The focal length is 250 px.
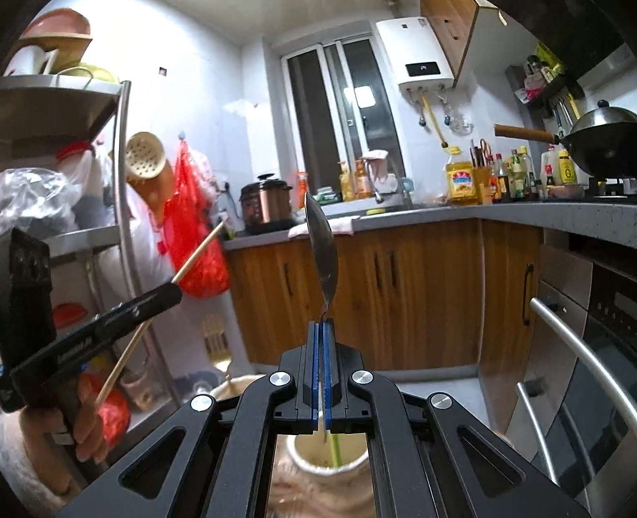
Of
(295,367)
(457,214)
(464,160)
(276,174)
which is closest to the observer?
(295,367)

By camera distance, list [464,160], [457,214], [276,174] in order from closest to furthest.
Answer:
[457,214] → [464,160] → [276,174]

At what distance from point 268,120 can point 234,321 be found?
50.45 inches

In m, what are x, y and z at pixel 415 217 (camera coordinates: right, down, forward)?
(0.364, -0.158, 0.896)

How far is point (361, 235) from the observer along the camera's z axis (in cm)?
100.4

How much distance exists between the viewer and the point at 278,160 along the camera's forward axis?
1.528 m

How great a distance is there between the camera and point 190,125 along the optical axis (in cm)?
106.9

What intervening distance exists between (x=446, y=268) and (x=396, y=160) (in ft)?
3.148

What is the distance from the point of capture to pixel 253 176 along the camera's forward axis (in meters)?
1.595

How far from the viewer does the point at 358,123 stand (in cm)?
158.8

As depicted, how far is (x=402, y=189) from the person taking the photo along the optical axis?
4.416ft

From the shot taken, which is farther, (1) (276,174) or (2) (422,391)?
(1) (276,174)

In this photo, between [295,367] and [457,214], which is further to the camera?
[457,214]

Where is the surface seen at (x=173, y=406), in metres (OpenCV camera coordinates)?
(-0.372, 0.372, 0.490)

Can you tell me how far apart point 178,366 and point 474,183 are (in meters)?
1.666

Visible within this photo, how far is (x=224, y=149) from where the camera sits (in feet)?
4.371

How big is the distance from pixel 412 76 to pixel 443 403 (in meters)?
1.605

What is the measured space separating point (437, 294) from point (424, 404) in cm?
98.8

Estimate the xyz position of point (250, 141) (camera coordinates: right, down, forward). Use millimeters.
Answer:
(-459, -802, 1553)

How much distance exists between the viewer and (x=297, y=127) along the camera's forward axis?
1724mm

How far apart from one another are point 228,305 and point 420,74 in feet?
5.584

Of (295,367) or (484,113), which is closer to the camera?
(295,367)

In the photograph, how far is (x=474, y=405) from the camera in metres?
0.780
